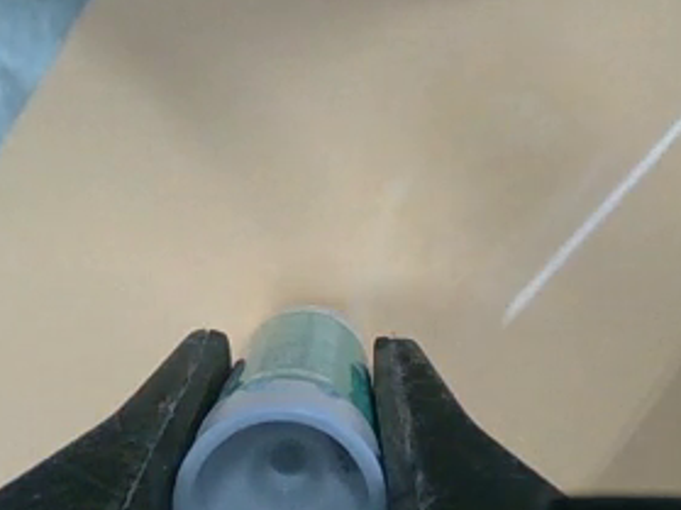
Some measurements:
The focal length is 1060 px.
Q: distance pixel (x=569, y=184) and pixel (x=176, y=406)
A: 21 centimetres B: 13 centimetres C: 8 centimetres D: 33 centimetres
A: C
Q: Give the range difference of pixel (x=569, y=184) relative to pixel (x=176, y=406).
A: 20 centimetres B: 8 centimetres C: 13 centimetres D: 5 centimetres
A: D
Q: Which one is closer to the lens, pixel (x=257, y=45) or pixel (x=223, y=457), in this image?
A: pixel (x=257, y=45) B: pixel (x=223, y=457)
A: B
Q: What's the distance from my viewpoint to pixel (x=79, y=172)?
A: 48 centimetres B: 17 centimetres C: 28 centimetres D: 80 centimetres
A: B
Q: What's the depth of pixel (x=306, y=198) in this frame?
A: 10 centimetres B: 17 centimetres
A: B
